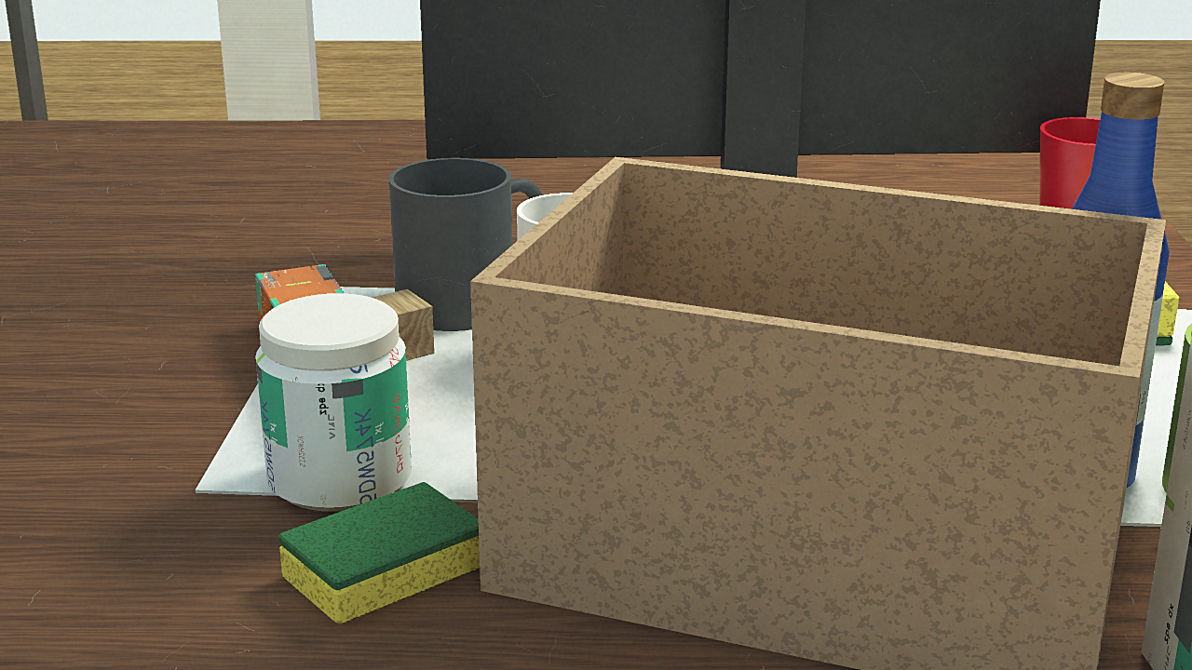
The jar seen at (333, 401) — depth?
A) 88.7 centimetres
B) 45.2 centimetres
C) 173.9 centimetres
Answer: A) 88.7 centimetres
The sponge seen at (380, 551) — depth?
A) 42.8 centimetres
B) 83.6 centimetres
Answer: B) 83.6 centimetres
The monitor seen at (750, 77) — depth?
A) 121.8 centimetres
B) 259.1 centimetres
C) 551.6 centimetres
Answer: A) 121.8 centimetres
